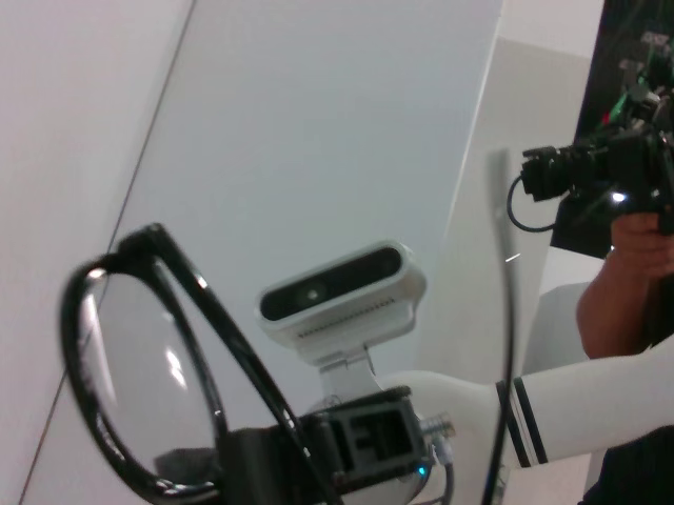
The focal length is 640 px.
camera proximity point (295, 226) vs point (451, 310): point (295, 226)
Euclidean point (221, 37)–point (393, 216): 32.1 centimetres
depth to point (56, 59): 59.5 centimetres
